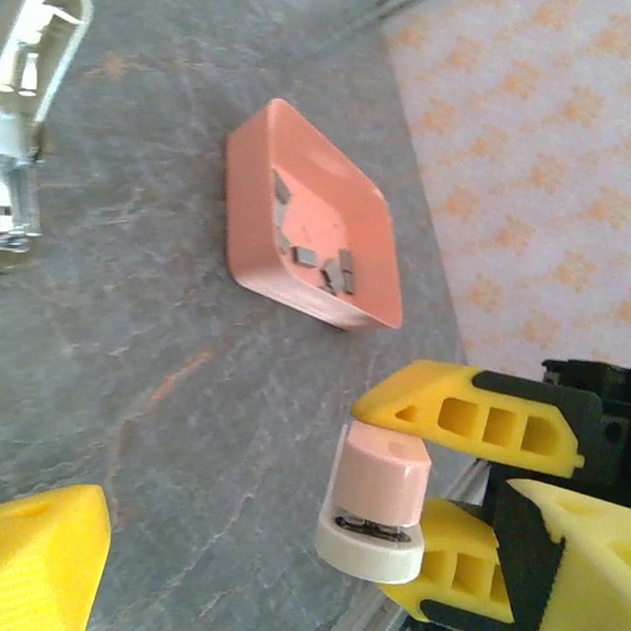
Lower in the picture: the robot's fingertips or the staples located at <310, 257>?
The robot's fingertips.

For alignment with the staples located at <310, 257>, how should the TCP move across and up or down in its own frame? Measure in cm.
0.8 cm right and 6.4 cm down.

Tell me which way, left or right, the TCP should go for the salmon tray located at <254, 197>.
Left!

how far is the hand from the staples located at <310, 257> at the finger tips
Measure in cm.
32.6 cm.

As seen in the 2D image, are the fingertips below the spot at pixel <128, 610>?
No.

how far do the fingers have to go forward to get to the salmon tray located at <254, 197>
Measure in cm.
About 25.2 cm.

